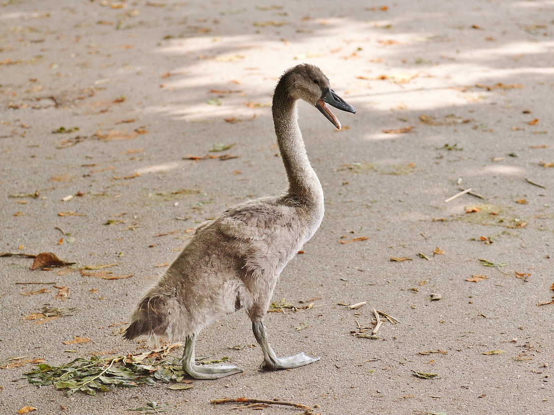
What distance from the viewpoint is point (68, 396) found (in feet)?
23.6

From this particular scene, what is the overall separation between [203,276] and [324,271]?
117 inches

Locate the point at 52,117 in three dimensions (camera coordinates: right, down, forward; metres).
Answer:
(-3.21, -1.29, 17.65)

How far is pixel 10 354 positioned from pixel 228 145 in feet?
24.5

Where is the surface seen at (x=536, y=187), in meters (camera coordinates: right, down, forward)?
(2.59, -0.20, 12.38)

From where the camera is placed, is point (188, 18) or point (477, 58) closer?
point (477, 58)

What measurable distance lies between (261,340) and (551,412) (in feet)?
6.00

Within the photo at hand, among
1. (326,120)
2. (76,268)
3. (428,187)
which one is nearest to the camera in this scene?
(76,268)

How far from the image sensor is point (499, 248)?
10372mm

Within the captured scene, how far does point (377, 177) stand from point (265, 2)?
15.6 m

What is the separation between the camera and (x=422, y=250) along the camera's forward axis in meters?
10.5

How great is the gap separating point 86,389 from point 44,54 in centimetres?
1664

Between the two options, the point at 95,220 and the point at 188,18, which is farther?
the point at 188,18

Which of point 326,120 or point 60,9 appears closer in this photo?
point 326,120

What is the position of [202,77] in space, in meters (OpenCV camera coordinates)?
(-1.20, -2.09, 19.90)

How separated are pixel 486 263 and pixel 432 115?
6.50 m

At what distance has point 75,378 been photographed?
7472 mm

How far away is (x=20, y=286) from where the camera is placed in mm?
9877

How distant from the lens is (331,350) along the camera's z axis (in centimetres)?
803

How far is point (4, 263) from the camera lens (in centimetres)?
1062

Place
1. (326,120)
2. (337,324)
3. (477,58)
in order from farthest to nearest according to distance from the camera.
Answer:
(477,58) > (326,120) > (337,324)

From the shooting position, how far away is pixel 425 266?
10.0 metres

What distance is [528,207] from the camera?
11665mm
